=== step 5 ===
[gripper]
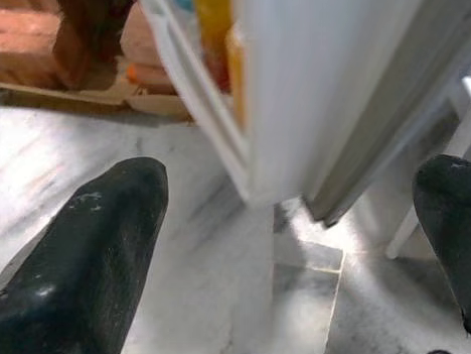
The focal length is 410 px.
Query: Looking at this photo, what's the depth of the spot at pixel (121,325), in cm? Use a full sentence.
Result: From where the picture was taken, the spot at pixel (121,325) is about 7.5 centimeters away.
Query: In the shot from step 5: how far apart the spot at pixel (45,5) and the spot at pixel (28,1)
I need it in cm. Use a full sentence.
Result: The spot at pixel (28,1) lies at a distance from the spot at pixel (45,5) of about 3.1 centimeters.
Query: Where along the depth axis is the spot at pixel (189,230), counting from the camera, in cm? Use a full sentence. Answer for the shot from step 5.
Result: The range from the camera to the spot at pixel (189,230) is 78.6 centimeters.
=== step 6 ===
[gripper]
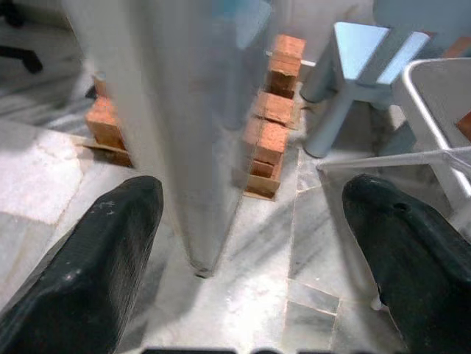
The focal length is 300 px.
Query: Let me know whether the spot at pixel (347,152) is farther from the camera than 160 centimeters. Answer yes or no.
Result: No.
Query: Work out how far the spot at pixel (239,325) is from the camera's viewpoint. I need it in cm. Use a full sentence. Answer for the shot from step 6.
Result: The spot at pixel (239,325) has a depth from the camera of 70.3 centimeters.
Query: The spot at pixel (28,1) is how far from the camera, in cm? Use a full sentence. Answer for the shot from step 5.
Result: The spot at pixel (28,1) is at a depth of 78.7 centimeters.
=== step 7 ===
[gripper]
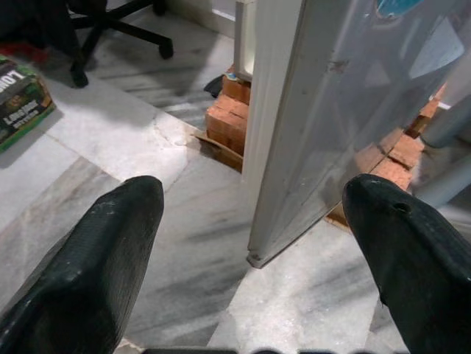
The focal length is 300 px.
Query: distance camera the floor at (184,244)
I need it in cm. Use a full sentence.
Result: From the viewpoint of this photo, the floor at (184,244) is 79.5 centimeters away.
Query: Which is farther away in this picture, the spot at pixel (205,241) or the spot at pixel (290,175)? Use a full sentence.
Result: Of the spot at pixel (205,241) and the spot at pixel (290,175), the one sitting further away is the spot at pixel (205,241).
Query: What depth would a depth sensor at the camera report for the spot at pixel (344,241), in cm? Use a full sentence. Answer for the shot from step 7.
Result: Measured from the camera, the spot at pixel (344,241) is 81.1 centimeters away.
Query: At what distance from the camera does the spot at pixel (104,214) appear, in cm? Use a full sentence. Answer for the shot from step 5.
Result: The camera is separated from the spot at pixel (104,214) by 7.0 centimeters.
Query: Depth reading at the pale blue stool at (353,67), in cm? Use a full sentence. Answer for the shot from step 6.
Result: From the lens, the pale blue stool at (353,67) is about 75.4 centimeters away.
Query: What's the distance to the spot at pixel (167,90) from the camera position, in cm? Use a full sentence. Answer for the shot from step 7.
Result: The spot at pixel (167,90) has a depth from the camera of 107.6 centimeters.
